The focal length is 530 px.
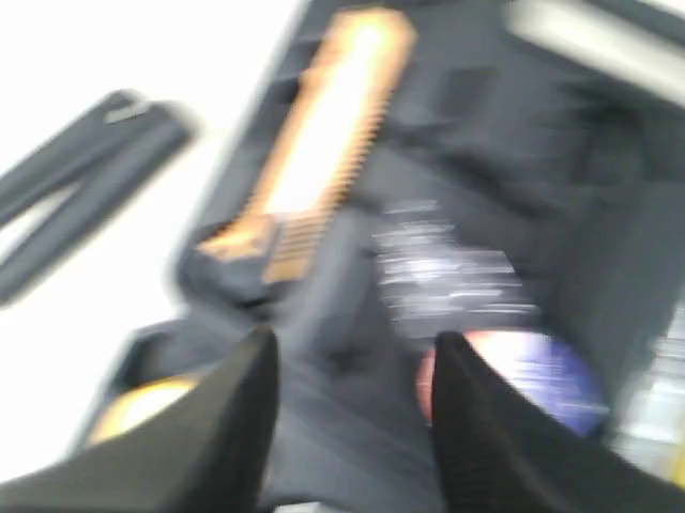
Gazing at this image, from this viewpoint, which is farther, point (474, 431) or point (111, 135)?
point (111, 135)

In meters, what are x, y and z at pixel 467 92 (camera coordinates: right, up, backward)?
(0.056, 0.064, -0.238)

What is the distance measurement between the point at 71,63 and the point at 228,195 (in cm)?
10.3

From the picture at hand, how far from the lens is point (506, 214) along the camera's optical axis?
0.742ft

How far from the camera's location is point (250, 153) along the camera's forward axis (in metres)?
0.240

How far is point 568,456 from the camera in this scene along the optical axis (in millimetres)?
69

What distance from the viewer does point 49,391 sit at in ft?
0.783

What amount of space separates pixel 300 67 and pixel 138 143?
8.4 cm

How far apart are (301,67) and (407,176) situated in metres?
0.072

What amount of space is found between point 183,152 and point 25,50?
9.4 centimetres

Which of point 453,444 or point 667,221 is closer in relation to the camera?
point 453,444

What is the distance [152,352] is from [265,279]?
0.063m

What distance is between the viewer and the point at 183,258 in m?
0.235

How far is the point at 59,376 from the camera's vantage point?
239 millimetres

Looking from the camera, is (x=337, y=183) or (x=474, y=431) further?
(x=337, y=183)

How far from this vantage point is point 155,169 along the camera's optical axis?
247 millimetres

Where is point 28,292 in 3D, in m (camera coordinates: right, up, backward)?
(-0.144, -0.027, -0.245)

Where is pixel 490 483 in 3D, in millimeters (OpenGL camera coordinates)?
(21, -35, -75)

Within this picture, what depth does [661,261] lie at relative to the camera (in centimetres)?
21.2

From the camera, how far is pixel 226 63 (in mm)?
250

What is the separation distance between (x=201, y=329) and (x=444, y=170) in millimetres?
126
